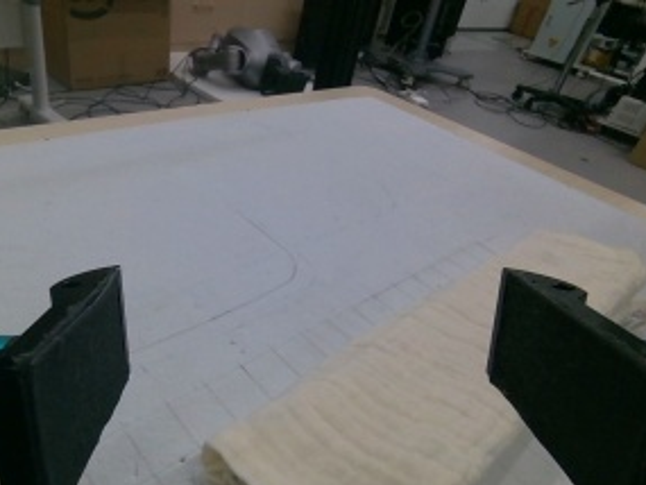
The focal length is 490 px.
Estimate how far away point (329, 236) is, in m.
0.33
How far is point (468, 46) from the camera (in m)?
4.49
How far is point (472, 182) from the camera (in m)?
0.44
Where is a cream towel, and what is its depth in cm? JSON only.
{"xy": [350, 465], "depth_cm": 16.9}
